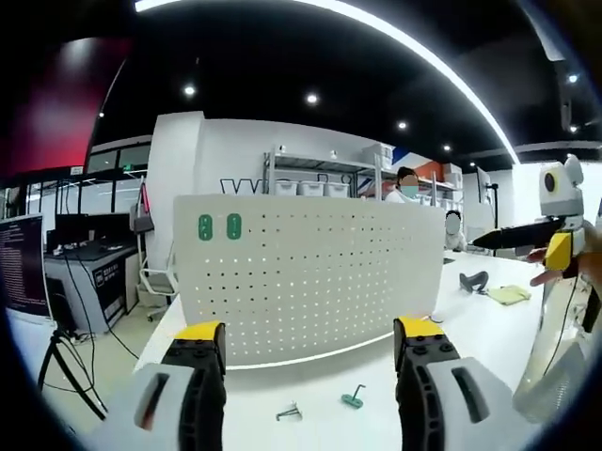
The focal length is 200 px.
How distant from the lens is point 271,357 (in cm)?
36.6

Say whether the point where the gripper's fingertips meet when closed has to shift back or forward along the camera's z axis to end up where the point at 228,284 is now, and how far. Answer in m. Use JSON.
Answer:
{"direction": "forward", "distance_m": 0.206}

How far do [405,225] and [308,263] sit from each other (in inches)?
10.68

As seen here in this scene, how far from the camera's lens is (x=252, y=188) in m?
2.67

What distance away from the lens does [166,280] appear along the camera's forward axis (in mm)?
1527

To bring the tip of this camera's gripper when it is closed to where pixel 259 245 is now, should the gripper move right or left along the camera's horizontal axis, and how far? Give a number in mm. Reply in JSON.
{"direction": "left", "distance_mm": 81}

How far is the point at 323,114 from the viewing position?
9.416 feet

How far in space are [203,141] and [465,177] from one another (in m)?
6.13

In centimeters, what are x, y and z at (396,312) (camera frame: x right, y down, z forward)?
(24.9, 22.8, 47.5)

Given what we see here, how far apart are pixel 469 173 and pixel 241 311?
617.0 cm

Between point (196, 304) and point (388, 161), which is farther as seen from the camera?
point (388, 161)

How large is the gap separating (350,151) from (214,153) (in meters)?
2.19

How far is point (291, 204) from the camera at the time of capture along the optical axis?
0.36 m

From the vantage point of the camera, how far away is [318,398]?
0.27 m

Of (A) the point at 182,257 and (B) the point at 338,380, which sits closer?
(A) the point at 182,257

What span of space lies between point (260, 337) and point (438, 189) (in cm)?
468.6

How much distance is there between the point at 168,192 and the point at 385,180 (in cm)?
339.7

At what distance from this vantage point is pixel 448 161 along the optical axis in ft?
13.03

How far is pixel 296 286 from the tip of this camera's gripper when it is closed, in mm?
256

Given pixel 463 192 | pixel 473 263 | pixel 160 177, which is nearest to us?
pixel 473 263

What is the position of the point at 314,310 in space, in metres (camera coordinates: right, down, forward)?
(0.018, 0.168, 0.390)

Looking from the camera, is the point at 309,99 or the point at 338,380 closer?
the point at 338,380

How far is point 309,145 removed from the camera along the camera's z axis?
292.2cm

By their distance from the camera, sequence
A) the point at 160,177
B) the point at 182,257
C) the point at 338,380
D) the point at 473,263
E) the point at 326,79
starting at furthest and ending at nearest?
the point at 326,79 → the point at 160,177 → the point at 473,263 → the point at 338,380 → the point at 182,257

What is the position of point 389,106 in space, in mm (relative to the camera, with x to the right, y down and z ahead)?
(1364, -2010, 2574)

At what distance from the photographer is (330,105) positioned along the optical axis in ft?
8.82

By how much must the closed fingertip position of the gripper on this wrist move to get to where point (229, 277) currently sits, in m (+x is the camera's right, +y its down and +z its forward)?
(-0.135, 0.035, 0.206)
